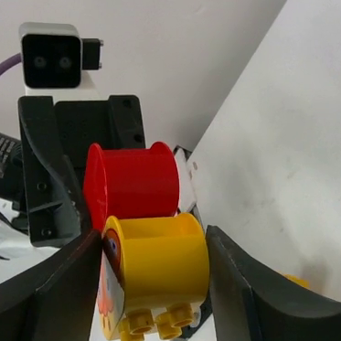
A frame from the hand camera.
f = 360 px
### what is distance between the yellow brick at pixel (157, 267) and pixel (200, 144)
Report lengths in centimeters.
~57.3 cm

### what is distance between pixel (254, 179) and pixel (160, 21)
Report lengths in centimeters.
~34.5 cm

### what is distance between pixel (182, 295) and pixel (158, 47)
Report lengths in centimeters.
~60.5 cm

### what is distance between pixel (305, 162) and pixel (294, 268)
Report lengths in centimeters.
~11.6 cm

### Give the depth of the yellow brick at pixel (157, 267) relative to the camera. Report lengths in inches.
Roughly 4.7 in from the viewpoint.

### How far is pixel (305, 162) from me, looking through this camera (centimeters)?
39.3 cm.

